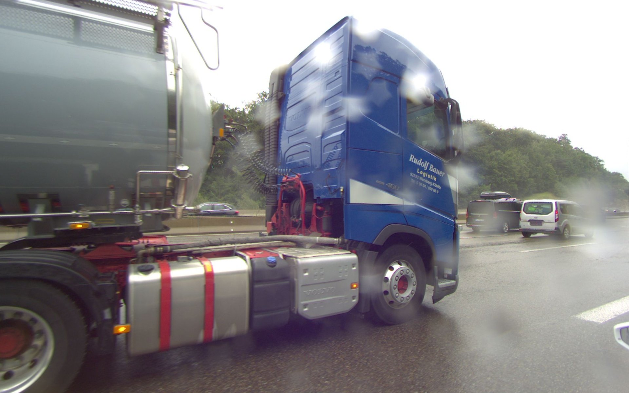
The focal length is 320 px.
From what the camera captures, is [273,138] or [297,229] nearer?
[297,229]

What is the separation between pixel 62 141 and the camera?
2.49 metres

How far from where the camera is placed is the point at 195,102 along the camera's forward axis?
12.0 feet

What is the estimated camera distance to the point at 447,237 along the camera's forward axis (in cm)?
444

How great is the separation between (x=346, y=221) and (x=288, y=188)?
1.04 meters

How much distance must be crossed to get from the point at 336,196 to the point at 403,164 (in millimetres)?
1061

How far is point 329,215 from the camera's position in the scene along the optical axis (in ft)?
11.5

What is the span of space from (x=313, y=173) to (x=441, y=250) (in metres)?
2.14

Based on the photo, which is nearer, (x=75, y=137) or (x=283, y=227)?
(x=75, y=137)

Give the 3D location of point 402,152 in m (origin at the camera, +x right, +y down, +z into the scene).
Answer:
(1.06, -0.55, 4.02)

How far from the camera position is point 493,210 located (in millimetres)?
17694

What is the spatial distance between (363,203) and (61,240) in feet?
9.43

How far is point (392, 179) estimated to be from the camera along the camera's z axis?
12.9ft

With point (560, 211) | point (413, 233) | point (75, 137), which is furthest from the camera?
point (560, 211)

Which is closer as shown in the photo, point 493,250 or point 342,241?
point 342,241

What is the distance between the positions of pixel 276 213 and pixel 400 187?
188 centimetres

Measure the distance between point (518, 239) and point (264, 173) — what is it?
14.9m

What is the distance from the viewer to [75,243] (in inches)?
112

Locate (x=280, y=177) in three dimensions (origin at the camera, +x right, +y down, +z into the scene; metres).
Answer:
(-0.48, -0.27, 4.29)

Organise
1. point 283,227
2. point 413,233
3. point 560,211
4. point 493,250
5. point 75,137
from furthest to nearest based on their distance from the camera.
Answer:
point 560,211 → point 493,250 → point 283,227 → point 413,233 → point 75,137

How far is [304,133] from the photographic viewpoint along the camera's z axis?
3887 mm

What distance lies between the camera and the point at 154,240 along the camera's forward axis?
3497 millimetres

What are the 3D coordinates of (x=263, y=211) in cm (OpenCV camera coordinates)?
(-82, 18, 491)
